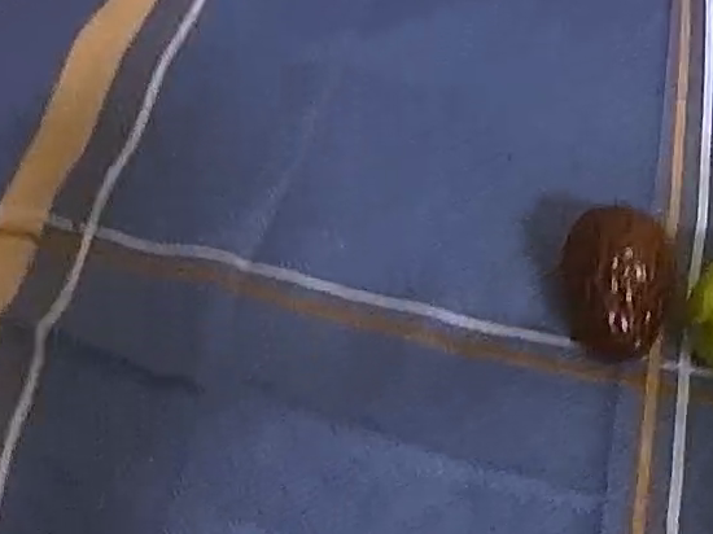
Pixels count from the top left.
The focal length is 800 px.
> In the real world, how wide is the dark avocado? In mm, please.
35
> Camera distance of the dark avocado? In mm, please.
211
